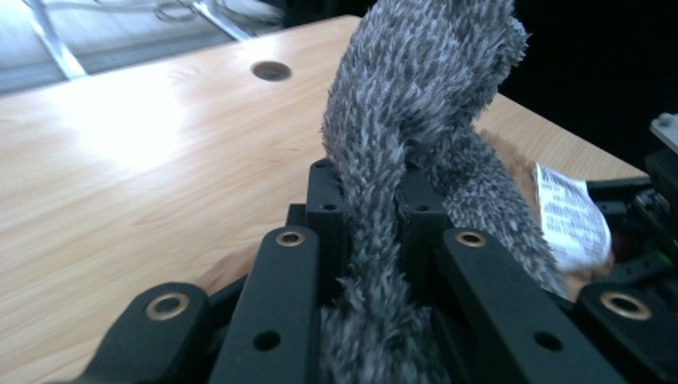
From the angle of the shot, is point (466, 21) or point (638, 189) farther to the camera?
point (638, 189)

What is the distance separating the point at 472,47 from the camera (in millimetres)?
121

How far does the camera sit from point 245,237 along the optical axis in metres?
0.264

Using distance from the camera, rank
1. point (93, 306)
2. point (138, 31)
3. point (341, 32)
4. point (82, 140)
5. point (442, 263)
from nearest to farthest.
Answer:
1. point (442, 263)
2. point (93, 306)
3. point (82, 140)
4. point (341, 32)
5. point (138, 31)

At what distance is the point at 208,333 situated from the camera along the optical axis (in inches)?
2.48

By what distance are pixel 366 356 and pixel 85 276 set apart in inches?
8.92

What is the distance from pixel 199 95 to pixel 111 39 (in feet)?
5.224

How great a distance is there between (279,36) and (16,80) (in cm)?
135.0

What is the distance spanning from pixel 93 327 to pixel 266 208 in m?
0.136

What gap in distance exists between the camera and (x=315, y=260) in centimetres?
7.1

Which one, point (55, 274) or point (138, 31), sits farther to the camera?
point (138, 31)

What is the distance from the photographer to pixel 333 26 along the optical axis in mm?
561

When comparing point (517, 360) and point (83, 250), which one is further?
point (83, 250)

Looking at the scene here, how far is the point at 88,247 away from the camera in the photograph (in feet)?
0.782

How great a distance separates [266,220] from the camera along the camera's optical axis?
27.8 cm

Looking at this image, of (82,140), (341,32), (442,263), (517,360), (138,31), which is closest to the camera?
(517,360)

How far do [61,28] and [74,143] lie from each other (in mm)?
1766

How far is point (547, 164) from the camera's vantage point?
39.3 centimetres

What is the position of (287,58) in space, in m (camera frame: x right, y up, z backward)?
(-0.068, 0.179, -0.465)

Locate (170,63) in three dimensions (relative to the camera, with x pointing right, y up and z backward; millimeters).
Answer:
(-199, 153, -410)

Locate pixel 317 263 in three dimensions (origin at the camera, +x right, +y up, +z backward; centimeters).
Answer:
(-0.4, -1.5, -7.0)

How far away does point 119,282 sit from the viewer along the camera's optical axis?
0.739 ft

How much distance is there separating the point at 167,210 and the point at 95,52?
163.3 centimetres
